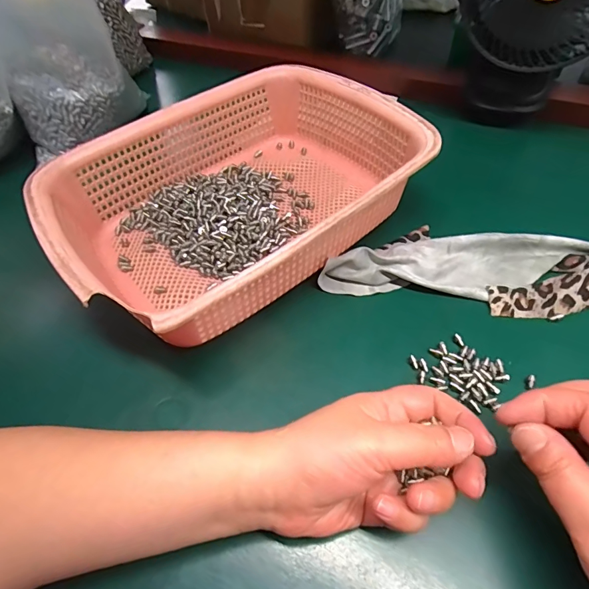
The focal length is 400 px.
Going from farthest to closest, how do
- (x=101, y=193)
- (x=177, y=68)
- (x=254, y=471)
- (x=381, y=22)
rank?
(x=177, y=68), (x=381, y=22), (x=101, y=193), (x=254, y=471)

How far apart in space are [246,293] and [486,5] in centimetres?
39.9

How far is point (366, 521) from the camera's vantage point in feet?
0.723

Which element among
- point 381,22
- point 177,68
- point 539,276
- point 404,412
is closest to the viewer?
point 404,412

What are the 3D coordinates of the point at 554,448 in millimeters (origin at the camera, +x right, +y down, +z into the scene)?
(120, 71, 187)

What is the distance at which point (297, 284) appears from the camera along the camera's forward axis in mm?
318

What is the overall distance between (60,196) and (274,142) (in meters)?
0.222

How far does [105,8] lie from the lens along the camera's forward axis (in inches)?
18.47

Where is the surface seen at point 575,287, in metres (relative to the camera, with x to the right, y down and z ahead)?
(0.216, -0.005, 0.311)

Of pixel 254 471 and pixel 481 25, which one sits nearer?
pixel 254 471

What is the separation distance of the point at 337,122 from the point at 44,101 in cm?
29.3

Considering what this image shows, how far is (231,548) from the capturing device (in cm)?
22.7

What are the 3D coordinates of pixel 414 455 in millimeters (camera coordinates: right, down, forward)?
(57, 77, 193)

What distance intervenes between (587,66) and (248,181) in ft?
1.533

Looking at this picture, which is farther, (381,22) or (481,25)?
(381,22)

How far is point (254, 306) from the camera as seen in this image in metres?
0.299

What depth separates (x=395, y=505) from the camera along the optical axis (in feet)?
0.642

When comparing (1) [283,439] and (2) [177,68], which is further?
(2) [177,68]

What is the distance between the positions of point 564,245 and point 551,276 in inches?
1.17

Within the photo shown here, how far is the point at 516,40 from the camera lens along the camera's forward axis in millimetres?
428

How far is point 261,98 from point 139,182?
153mm

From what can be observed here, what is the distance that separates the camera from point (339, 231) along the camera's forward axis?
30.3 centimetres

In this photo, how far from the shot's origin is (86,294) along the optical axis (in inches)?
9.56
